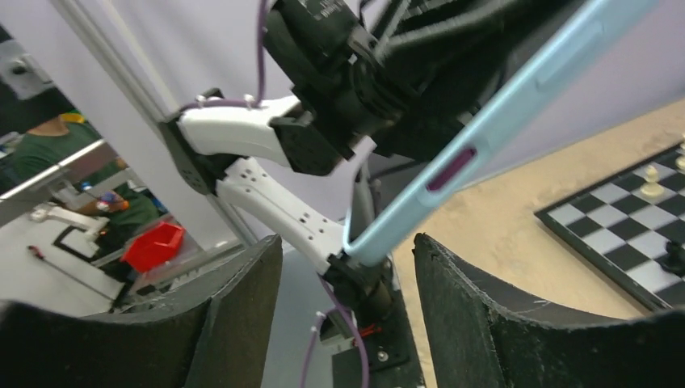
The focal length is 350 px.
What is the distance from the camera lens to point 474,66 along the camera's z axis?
0.14 m

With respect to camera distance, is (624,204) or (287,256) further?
(287,256)

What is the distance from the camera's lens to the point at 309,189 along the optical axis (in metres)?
0.79

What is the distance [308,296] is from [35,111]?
0.85 metres

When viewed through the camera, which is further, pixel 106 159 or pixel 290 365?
pixel 106 159

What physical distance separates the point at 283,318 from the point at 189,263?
1.771 feet

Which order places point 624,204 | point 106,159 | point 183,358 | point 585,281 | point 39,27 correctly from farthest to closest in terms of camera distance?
point 106,159 → point 39,27 → point 624,204 → point 585,281 → point 183,358

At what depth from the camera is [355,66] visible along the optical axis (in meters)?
0.24

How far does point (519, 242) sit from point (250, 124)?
445 mm

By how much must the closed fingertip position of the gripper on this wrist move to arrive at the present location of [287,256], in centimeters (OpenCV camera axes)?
(-13.8, 10.6, 65.3)

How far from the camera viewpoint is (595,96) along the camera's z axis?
27.45 inches

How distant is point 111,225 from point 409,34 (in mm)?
1684

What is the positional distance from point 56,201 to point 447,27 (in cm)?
119.9

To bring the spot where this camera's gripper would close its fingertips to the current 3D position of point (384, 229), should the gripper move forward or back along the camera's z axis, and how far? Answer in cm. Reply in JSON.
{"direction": "back", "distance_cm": 2.6}

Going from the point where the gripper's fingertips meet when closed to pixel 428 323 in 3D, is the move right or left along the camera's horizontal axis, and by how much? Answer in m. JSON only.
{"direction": "right", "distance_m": 0.028}

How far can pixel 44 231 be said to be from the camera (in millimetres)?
2402

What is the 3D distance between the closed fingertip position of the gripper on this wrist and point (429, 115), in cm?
9.0

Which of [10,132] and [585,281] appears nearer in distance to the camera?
[585,281]

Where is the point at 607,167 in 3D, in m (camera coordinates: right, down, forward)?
(0.442, -0.053, 0.594)

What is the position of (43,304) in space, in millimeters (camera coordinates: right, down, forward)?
(-1961, 676, 2222)

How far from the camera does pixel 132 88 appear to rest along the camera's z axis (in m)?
0.61

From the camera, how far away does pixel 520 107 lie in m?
0.09

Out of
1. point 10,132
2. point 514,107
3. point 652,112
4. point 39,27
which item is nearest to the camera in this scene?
point 514,107

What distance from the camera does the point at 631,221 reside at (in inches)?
18.59

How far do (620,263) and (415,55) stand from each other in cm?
44.4

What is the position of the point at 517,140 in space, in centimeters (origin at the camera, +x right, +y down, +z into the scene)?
(35.5, -12.4, 73.7)

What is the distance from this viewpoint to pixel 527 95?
0.302ft
